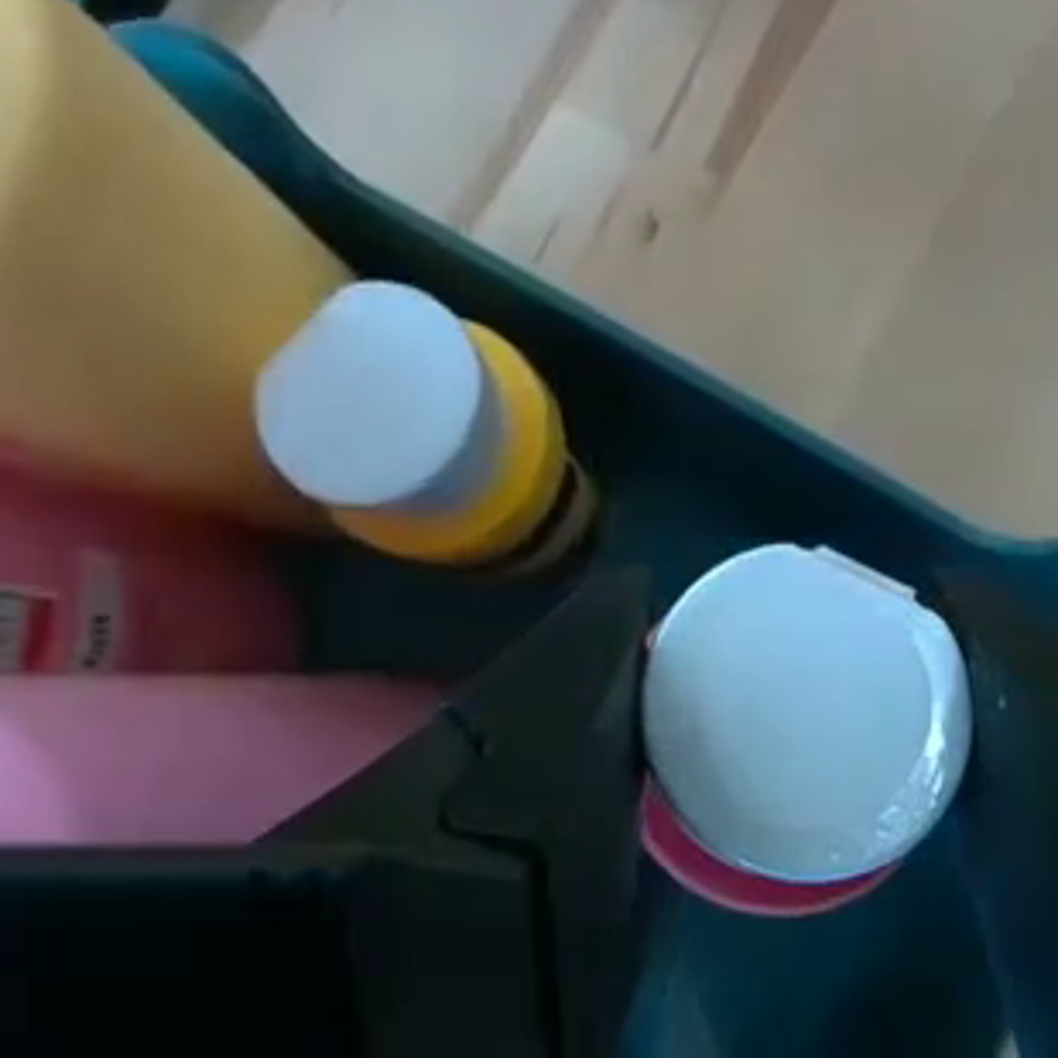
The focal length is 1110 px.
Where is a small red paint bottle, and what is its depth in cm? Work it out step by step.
Location: (796, 724)
Opposite edges: (800, 916), (810, 550)
Apparent size = sqrt((810 - 800)^2 + (916 - 550)^2) = 366 px
Physical size: about 3.0 cm
Distance = focal length * physical size / apparent size = 1110 * 3.0 / 366 = 9.1 cm
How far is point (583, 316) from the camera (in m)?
0.181
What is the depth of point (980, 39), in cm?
24.2
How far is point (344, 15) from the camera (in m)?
0.256
